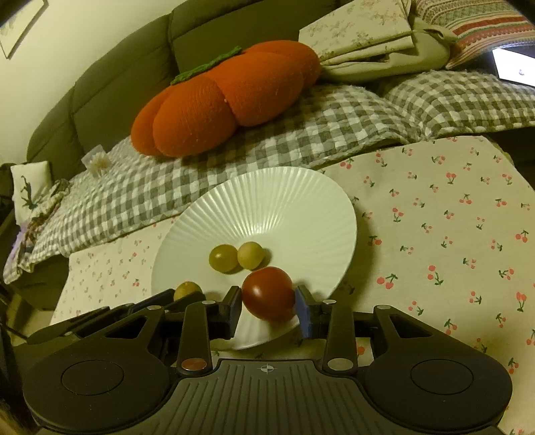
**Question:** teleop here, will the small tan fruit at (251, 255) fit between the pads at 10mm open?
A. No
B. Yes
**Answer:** A

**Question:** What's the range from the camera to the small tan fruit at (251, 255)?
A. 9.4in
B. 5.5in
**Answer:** A

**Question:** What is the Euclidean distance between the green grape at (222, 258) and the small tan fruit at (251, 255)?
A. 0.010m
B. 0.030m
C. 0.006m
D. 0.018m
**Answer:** B

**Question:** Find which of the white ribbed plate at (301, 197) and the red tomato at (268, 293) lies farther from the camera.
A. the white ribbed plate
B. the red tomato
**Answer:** A

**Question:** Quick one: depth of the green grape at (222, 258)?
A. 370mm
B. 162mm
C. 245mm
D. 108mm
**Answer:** C

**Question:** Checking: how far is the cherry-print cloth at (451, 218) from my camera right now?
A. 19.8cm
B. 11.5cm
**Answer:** A

